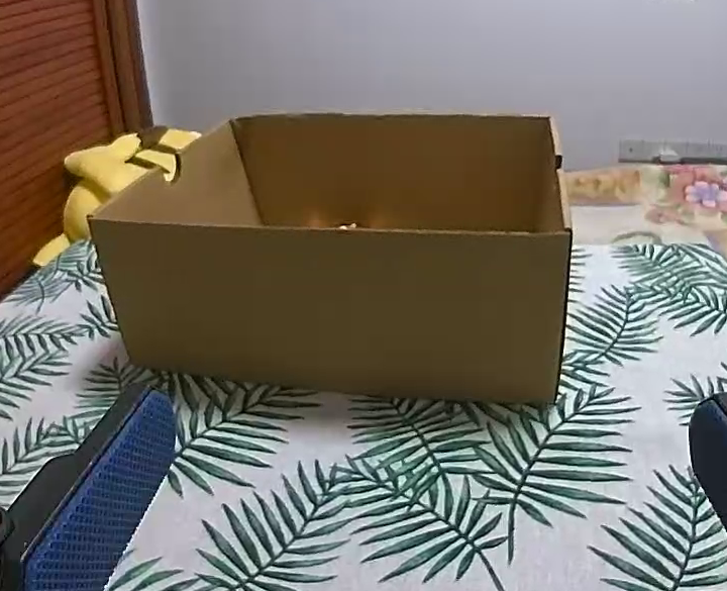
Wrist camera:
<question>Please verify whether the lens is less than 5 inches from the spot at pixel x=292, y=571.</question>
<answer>no</answer>
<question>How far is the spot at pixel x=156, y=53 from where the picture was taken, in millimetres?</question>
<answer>Around 2177 millimetres.</answer>
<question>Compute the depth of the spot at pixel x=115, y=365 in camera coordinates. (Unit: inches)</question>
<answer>17.5 inches.</answer>
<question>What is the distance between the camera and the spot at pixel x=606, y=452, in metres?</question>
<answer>It's 0.331 metres away.</answer>
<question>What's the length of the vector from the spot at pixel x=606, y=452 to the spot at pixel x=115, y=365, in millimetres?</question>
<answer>About 344 millimetres, straight-line.</answer>
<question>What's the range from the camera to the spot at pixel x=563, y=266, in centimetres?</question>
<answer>It's roughly 31.8 centimetres from the lens.</answer>
